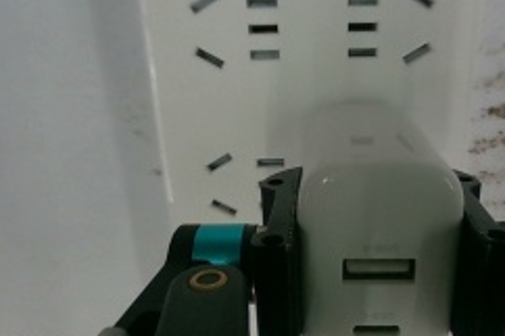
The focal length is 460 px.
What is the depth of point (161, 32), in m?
0.113
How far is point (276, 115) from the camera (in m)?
0.121
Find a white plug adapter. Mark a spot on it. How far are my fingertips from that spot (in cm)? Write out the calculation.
Where the fingertips would meet: at (354, 205), depth ≈ 11.2 cm
White plug adapter: at (378, 197), depth ≈ 7.9 cm
Ahead = object depth − fingertip depth = 7.9 − 11.2 = -3.3 cm
Right of the fingertips ≈ 0.2 cm
Down from the fingertips ≈ -0.3 cm
Straight-line distance = √(ahead² + right² + down²) = √((-3.3)² + 0.2² + (-0.3)²) = 3.3 cm
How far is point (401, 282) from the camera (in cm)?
8.4
